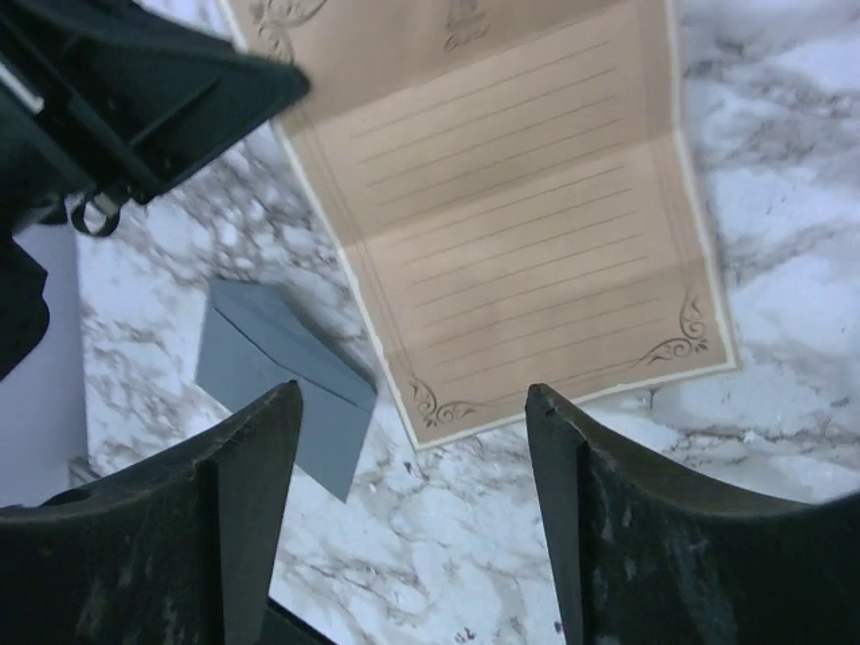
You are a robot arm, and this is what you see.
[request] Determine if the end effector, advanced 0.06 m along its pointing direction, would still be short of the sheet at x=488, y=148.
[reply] Yes.
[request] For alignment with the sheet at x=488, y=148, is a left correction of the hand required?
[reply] No.
